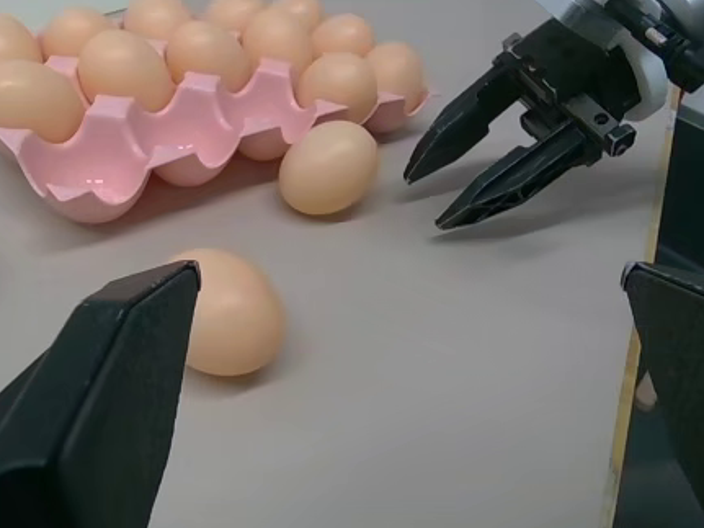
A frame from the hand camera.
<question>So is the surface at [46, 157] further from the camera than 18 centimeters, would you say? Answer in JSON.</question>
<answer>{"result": true}</answer>
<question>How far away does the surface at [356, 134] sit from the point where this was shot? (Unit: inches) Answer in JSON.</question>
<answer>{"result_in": 11.6}</answer>
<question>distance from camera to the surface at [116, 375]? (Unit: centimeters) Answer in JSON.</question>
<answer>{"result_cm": 7.0}</answer>
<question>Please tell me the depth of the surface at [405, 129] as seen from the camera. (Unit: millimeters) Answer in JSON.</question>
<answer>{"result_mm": 391}</answer>
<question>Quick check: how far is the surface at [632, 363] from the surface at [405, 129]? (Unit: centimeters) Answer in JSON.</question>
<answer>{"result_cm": 19.6}</answer>
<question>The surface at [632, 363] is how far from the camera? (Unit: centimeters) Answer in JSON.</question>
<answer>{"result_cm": 26.3}</answer>
